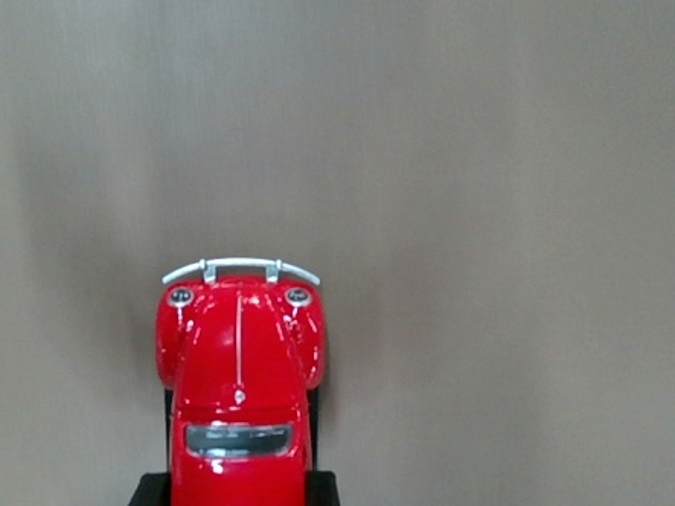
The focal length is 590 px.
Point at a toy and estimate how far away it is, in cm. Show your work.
Pixel: (238, 336)
Opposite edges: (169, 450), (313, 450)
Span in the image = 313 - 169 = 144 px
Physical span ≈ 3.5 cm
Distance = focal length × physical span / span in the image = 590 × 3.5 / 144 = 14.3 cm
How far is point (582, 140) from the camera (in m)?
0.173
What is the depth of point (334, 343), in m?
0.177
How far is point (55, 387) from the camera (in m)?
0.175
